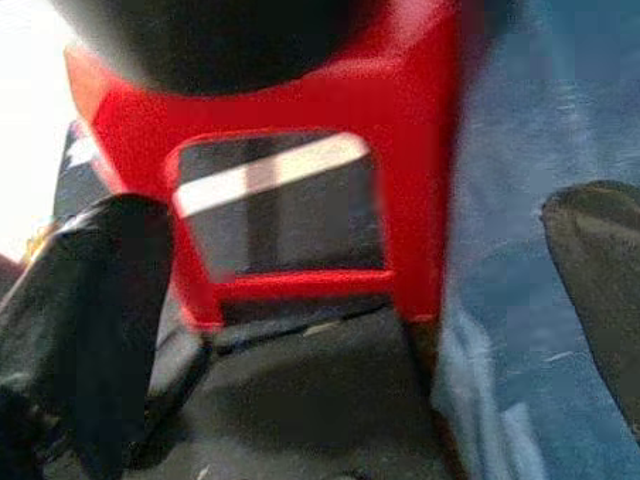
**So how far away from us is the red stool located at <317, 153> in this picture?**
83.4 cm

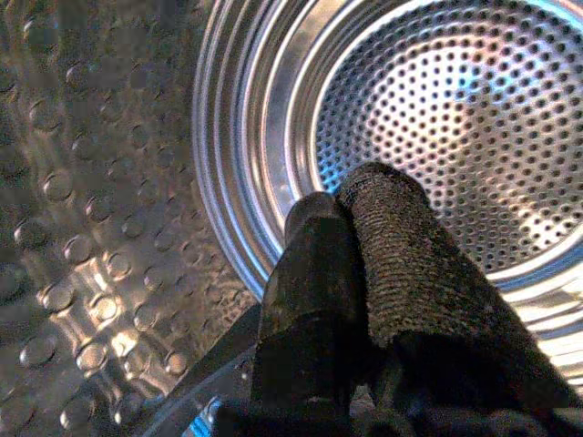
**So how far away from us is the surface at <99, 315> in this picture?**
34.9 cm

